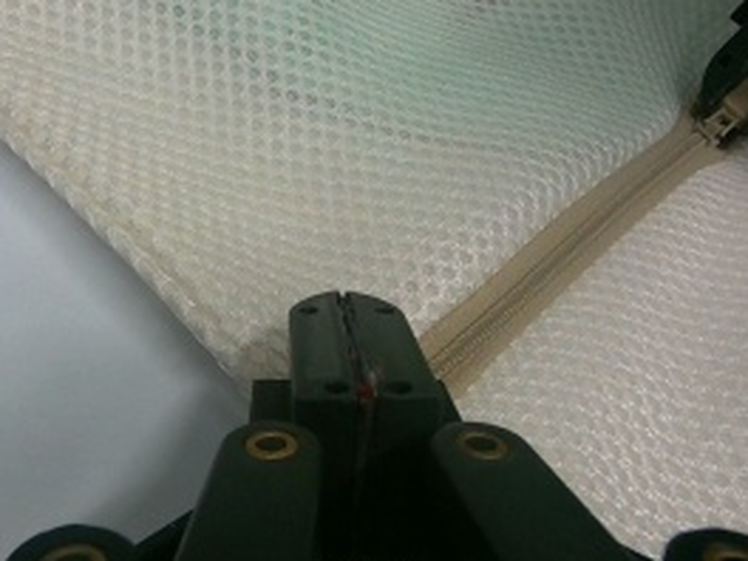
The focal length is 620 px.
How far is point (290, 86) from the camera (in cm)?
14.9
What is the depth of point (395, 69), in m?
0.160
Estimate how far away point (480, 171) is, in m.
0.146
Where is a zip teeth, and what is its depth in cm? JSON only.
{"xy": [468, 335], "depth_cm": 10.9}
